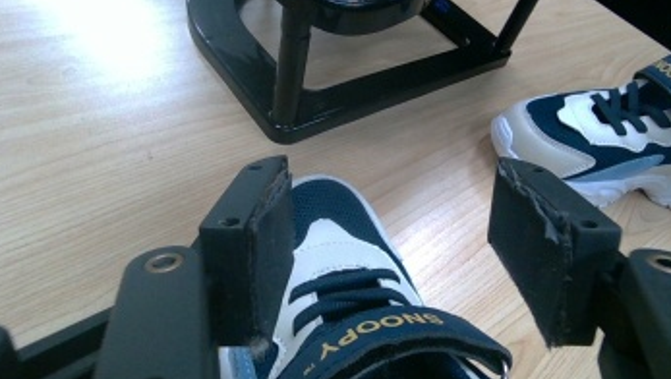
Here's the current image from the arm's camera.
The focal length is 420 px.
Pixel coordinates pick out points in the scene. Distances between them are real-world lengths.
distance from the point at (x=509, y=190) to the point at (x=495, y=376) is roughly 6.5cm
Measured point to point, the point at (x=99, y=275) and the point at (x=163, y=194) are 5.4cm apart.
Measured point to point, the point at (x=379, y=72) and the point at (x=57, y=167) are 22.5cm apart.
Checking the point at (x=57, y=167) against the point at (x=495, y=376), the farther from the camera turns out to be the point at (x=57, y=167).
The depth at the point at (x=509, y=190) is 9.8cm.
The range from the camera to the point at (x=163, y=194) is 24.0cm.
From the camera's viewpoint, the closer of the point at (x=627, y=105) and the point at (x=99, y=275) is the point at (x=99, y=275).
